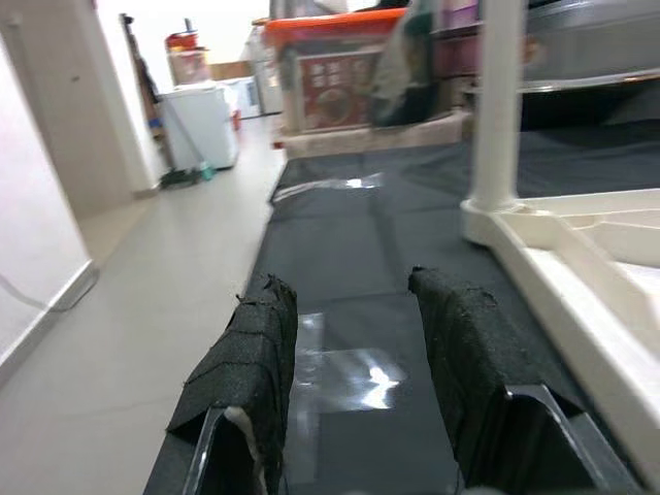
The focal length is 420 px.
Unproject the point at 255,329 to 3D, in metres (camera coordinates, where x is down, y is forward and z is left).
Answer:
(0.015, 0.077, 0.014)

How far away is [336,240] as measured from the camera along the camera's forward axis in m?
0.495

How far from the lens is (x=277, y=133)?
1223mm

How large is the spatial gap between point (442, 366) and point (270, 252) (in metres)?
0.411

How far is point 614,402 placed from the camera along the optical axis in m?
0.235

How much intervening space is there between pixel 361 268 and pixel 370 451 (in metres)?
0.215

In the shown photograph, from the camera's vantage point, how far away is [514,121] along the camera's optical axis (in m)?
0.406

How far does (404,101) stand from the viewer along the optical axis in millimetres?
1182

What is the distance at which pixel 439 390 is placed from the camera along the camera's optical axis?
86mm

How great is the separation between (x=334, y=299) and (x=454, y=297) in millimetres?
299

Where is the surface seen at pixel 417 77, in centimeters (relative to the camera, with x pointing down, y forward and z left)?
(-47.5, 120.3, -23.4)

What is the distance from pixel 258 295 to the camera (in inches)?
3.52

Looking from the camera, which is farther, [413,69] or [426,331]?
[413,69]

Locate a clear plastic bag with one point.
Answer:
(345, 376)

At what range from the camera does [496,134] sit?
0.407 m

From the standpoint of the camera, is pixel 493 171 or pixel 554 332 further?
pixel 493 171

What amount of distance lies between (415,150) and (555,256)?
496mm

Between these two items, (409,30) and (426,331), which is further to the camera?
(409,30)
